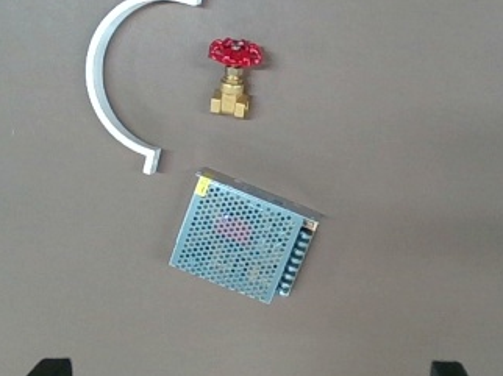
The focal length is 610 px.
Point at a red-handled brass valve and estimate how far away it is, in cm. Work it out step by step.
Pixel: (238, 53)
Endpoints: (235, 39), (235, 116)
Span in the image = 116 - 39 = 77 px
True span ≈ 7.3 cm
Distance from the camera = focal length × true span / span in the image = 610 × 7.3 / 77 = 57.8 cm
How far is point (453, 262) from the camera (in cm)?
62.0
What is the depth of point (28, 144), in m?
0.637
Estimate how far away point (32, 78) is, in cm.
62.4
